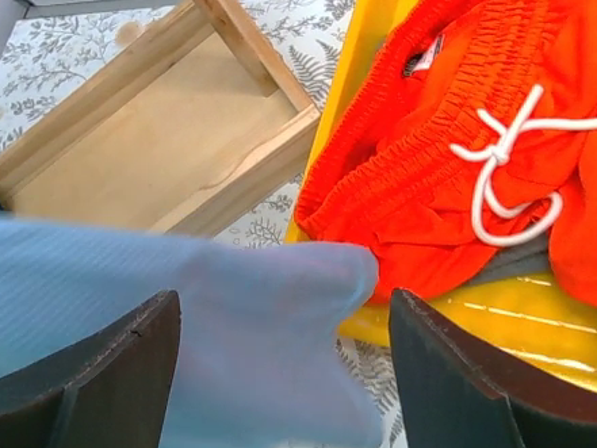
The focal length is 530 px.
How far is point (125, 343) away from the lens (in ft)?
0.331

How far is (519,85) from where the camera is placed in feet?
1.202

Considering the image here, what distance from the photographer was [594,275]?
1.072 feet

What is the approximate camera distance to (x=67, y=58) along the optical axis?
0.706 meters

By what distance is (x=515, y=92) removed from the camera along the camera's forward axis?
366 mm

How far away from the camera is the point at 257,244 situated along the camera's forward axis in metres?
0.494

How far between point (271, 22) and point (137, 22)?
0.656ft

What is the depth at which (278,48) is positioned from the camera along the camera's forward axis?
0.569m

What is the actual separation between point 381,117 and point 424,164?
0.061m

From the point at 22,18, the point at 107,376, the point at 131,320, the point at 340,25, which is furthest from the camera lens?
the point at 22,18

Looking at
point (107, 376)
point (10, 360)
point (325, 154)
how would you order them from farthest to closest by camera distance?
point (325, 154), point (10, 360), point (107, 376)

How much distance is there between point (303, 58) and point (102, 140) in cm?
25.1

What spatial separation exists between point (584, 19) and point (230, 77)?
0.343 meters

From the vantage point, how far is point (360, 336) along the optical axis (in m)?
0.374

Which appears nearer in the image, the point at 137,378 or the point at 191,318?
the point at 137,378

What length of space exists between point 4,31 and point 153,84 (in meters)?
0.376

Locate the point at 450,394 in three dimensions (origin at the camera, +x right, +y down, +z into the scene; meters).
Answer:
(0.027, 0.030, 0.093)

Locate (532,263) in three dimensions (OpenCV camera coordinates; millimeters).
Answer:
(170, 29, 387)

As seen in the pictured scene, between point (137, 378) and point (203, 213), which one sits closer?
point (137, 378)

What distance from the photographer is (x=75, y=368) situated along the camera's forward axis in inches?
3.45

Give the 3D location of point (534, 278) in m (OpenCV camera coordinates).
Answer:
(0.173, 0.040, 0.392)

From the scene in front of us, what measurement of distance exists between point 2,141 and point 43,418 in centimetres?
73.9
